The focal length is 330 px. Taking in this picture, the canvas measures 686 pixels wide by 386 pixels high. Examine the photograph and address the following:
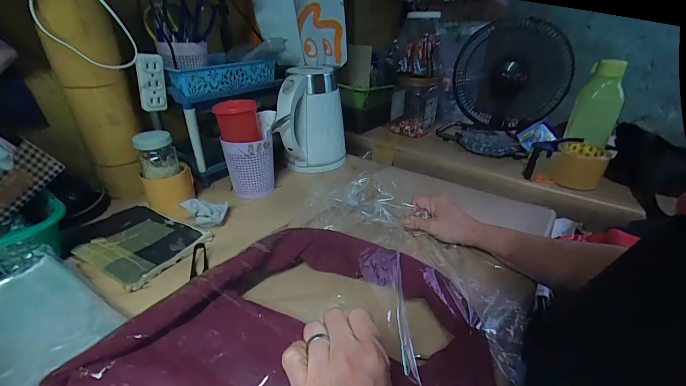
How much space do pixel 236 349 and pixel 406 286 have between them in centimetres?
21.9

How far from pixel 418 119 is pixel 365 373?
2.900 feet

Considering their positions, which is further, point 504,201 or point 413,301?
point 504,201

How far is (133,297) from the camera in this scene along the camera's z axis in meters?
0.43

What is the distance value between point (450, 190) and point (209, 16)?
2.006 ft

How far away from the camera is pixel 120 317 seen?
15.26 inches

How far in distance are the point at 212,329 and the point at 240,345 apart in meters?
0.03

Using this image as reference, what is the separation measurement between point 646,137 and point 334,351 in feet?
2.87

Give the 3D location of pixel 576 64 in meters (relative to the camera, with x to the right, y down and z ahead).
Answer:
(0.575, -0.314, 0.802)

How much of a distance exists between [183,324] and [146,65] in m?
0.47

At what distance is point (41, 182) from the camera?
1.607ft

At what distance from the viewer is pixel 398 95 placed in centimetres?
103.2

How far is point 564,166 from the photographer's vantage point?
73.0 cm

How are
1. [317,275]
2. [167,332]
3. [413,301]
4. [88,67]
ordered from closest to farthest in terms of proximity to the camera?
[167,332]
[413,301]
[317,275]
[88,67]

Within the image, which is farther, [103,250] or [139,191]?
[139,191]

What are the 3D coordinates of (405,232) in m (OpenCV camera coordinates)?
(0.105, 0.066, 0.542)

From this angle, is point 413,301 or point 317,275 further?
point 317,275

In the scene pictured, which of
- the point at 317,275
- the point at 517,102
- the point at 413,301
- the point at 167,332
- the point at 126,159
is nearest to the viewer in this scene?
the point at 167,332

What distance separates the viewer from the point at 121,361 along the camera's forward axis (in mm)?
301

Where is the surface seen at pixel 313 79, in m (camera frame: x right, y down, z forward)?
(-0.061, -0.238, 0.689)

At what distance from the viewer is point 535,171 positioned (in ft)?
2.43

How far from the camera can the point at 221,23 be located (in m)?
0.70

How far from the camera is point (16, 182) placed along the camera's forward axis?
18.30 inches
